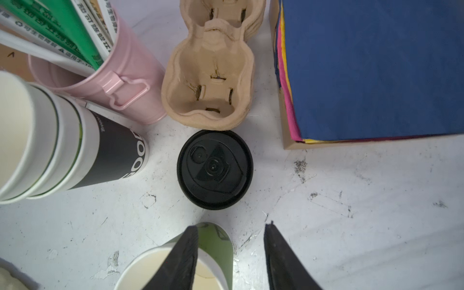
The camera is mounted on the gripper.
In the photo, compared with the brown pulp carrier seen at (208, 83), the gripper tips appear lower.
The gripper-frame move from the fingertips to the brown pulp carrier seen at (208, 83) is 0.03 m to the left, 0.05 m up and 0.18 m forward.
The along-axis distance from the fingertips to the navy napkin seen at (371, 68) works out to 0.13 m.
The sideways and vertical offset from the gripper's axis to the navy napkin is 0.15 m to the right and 0.08 m up.
